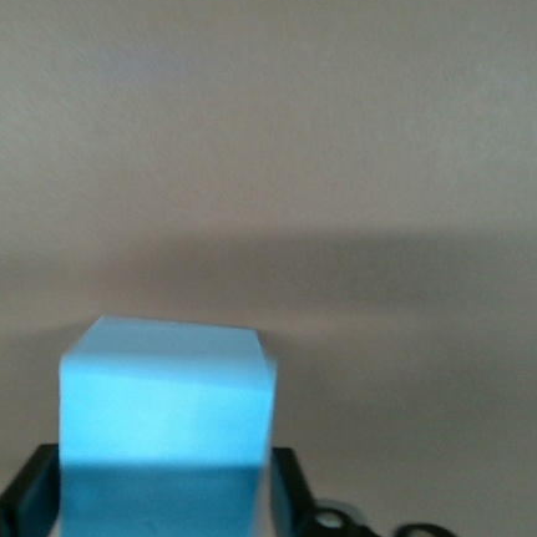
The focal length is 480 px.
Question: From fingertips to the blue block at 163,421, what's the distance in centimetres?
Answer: It's 3.7 cm.

